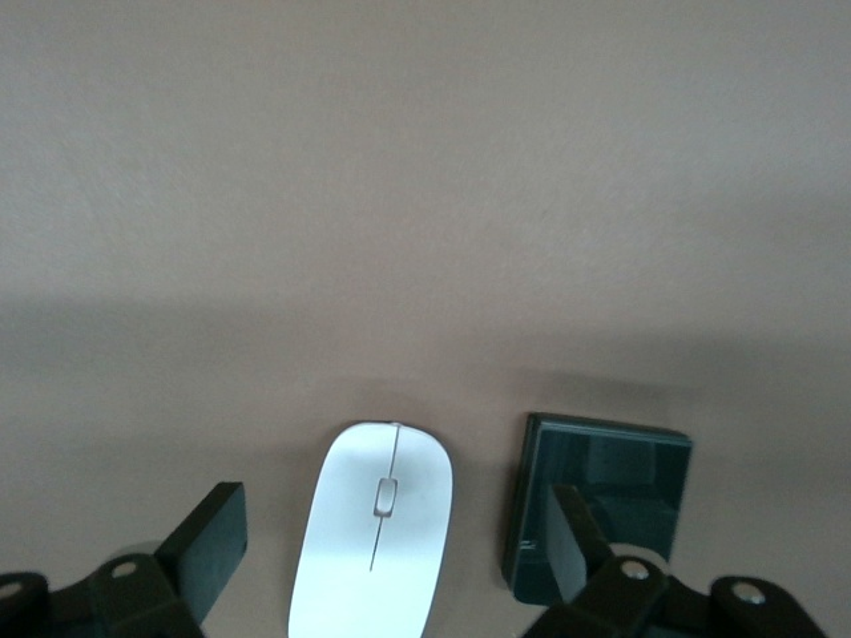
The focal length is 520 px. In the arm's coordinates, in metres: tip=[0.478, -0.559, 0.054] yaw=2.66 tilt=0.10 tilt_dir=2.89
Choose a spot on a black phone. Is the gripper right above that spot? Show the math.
Black phone: pixel (605, 484)
Where the gripper would land: (393, 477)
Offset right in the picture ≈ 0.086 m
Offset up in the picture ≈ -0.008 m
Picture right, in the arm's axes = (cos(yaw), sin(yaw)) = (cos(2.66), sin(2.66)) = (-0.886, 0.463)
Picture up, in the arm's axes = (-sin(yaw), cos(yaw)) = (-0.463, -0.886)
Move = offset right × picture right + offset up × picture up = 0.086 × (-0.886, 0.463) + (-0.008) × (-0.463, -0.886) = (-0.072, 0.047) m
Target = tip + move = (0.478, -0.559) + (-0.072, 0.047) = (0.406, -0.512) m
Length of the move = √((-0.072)² + 0.047²) = 0.086 m
Lined up (within 0.02 m)? 0.086 ≥ 0.02, so no
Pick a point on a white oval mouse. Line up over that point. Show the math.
White oval mouse: pixel (378, 534)
Where the gripper would land: (393, 477)
Offset right in the picture ≈ -0.006 m
Offset up in the picture ≈ -0.022 m
Picture right, in the arm's axes = (cos(yaw), sin(yaw)) = (cos(2.66), sin(2.66)) = (-0.886, 0.463)
Picture up, in the arm's axes = (-sin(yaw), cos(yaw)) = (-0.463, -0.886)
Move = offset right × picture right + offset up × picture up = -0.006 × (-0.886, 0.463) + (-0.022) × (-0.463, -0.886) = (0.016, 0.017) m
Target = tip + move = (0.478, -0.559) + (0.016, 0.017) = (0.494, -0.542) m
Length of the move = √(0.016² + 0.017²) = 0.023 m
Lined up to begin with (within 0.02 m)? 0.023 ≥ 0.02, so no
